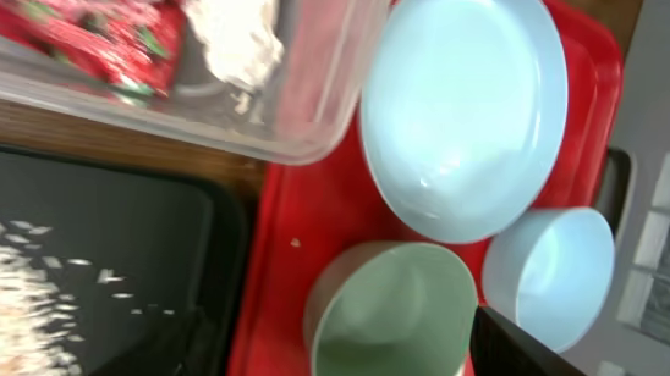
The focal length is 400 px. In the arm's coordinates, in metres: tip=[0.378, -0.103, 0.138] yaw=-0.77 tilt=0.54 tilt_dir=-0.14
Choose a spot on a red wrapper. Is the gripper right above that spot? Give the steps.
Red wrapper: pixel (87, 16)
Spot straight below the gripper: (241, 224)
Offset right in the image ~ -0.061 m
Offset up in the image ~ 0.096 m
Image right, in the arm's axes = (cos(yaw), sin(yaw)) = (cos(-0.77), sin(-0.77)) = (0.718, -0.696)
Image up, in the arm's axes = (-sin(yaw), cos(yaw)) = (0.696, 0.718)
Move = offset right * image right + offset up * image up = -0.061 * (0.718, -0.696) + 0.096 * (0.696, 0.718) = (0.023, 0.111) m
New position = tip + move = (0.378, -0.103) + (0.023, 0.111) = (0.401, 0.008) m
Length of the move = sqrt(0.023**2 + 0.111**2) = 0.113 m
Lined up (within 0.02 m)? 0.113 >= 0.02, so no
